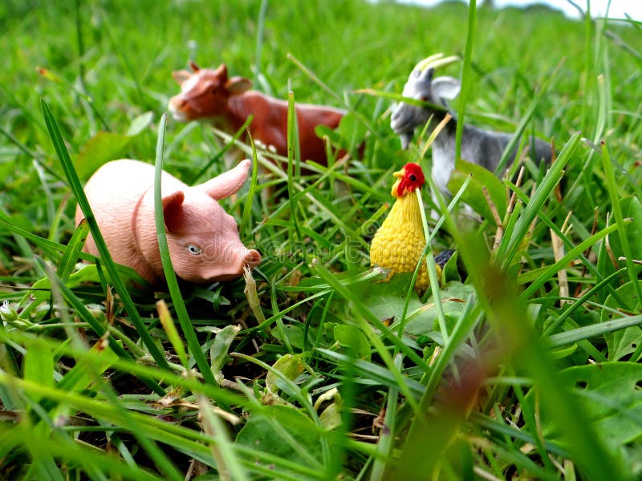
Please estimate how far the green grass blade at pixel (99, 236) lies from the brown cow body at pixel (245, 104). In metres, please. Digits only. 0.146
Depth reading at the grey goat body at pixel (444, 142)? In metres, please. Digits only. 0.284
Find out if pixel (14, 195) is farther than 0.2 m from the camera Yep
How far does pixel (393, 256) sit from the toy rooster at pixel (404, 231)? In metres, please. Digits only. 0.008
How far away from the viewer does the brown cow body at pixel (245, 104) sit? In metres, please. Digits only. 0.338
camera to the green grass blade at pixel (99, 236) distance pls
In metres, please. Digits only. 0.205
